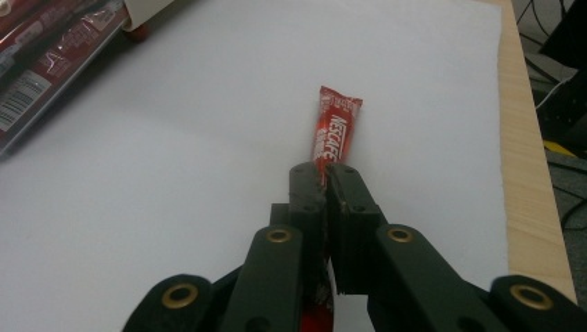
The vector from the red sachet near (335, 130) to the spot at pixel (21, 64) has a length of 6 inches.
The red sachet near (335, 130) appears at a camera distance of 6 inches.
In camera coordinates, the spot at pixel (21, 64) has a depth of 6 inches.
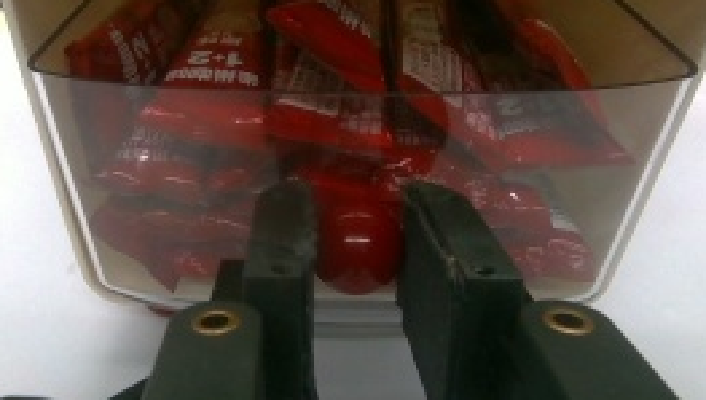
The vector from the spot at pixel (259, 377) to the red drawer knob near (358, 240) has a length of 1 inch.
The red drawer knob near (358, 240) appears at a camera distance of 3 inches.
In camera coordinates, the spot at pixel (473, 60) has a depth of 5 inches.
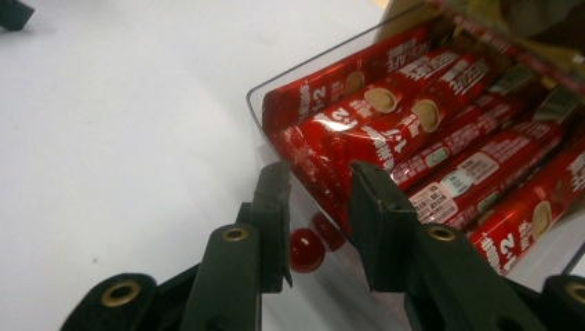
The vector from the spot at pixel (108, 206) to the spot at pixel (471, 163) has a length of 7 inches.
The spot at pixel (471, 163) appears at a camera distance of 4 inches.
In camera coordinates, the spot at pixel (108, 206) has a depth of 6 inches.
